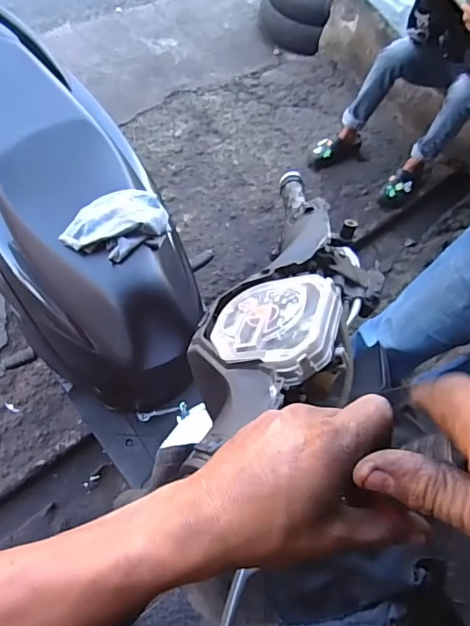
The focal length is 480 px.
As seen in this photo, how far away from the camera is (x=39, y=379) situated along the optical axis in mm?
1432

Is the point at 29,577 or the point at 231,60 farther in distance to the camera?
the point at 231,60

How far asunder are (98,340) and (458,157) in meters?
1.643

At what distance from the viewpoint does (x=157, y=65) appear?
2356mm

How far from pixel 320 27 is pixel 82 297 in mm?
2099

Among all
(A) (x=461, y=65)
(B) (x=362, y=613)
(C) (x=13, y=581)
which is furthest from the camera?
(A) (x=461, y=65)

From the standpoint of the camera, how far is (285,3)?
2518mm

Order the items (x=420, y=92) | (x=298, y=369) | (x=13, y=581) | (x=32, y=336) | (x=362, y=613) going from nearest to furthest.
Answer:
(x=13, y=581) < (x=298, y=369) < (x=362, y=613) < (x=32, y=336) < (x=420, y=92)

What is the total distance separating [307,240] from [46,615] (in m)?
0.451

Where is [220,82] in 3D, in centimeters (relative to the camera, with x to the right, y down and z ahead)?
(-8.6, -101.2, 233.1)

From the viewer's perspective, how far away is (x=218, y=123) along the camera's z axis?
2130mm

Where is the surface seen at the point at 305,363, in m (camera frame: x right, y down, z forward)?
(0.059, 0.047, 0.427)

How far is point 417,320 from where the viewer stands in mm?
991

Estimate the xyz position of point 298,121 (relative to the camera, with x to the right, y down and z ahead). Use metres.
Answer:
(0.237, -0.757, 2.137)

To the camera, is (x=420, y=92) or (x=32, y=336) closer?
(x=32, y=336)

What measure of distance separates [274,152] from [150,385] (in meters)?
1.267

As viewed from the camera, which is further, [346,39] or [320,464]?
[346,39]

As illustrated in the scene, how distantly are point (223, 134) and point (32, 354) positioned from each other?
53.63 inches

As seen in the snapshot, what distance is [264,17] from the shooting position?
8.480 ft

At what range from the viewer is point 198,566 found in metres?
0.230

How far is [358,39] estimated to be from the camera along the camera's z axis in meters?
2.193

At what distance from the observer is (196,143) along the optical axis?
2.063 metres

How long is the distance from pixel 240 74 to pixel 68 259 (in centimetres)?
186.1
